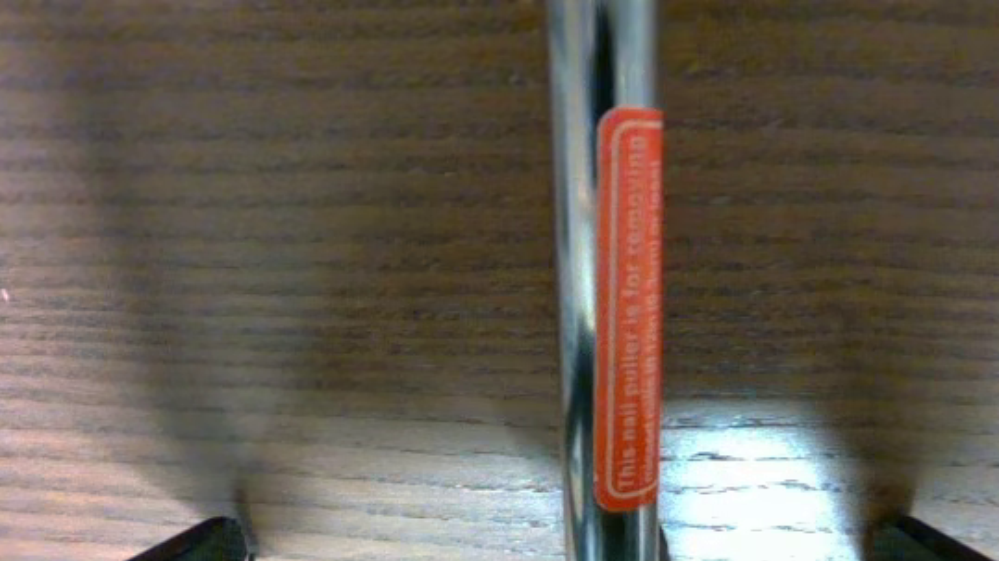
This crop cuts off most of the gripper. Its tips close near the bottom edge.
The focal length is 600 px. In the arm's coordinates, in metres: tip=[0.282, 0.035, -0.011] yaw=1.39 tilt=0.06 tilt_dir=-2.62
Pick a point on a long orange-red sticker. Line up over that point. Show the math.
Long orange-red sticker: pixel (629, 126)
Going straight down, the gripper lands at: (577, 535)
Offset right in the image ≈ 0.006 m
Offset up in the image ≈ 0.064 m
Image right, in the arm's axes = (cos(yaw), sin(yaw)) = (cos(1.39), sin(1.39)) = (0.180, 0.984)
Image up, in the arm's axes = (-sin(yaw), cos(yaw)) = (-0.984, 0.180)
Move = offset right · image right + offset up · image up = 0.006 · (0.180, 0.984) + 0.064 · (-0.984, 0.180) = (-0.062, 0.017) m
Goal = tip + move = (0.282, 0.035) + (-0.062, 0.017) = (0.220, 0.052) m
Length of the move = √((-0.062)² + 0.017²) = 0.064 m
Already lined up (within 0.02 m)? 0.064 ≥ 0.02, so no
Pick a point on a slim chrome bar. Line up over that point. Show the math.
Slim chrome bar: pixel (601, 552)
Going straight down, the gripper lands at: (577, 535)
Offset right in the image ≈ 0.004 m
Offset up in the image ≈ 0.024 m, ignoring height (the point only appears below the landing spot because of the viewpoint)
Image right, in the arm's axes = (cos(yaw), sin(yaw)) = (cos(1.39), sin(1.39)) = (0.180, 0.984)
Image up, in the arm's axes = (-sin(yaw), cos(yaw)) = (-0.984, 0.180)
Move = offset right · image right + offset up · image up = 0.004 · (0.180, 0.984) + 0.024 · (-0.984, 0.180) = (-0.023, 0.008) m
Goal = tip + move = (0.282, 0.035) + (-0.023, 0.008) = (0.259, 0.043) m
Length of the move = √((-0.023)² + 0.008²) = 0.024 m
Already lined up (within 0.02 m)? 0.024 ≥ 0.02, so no
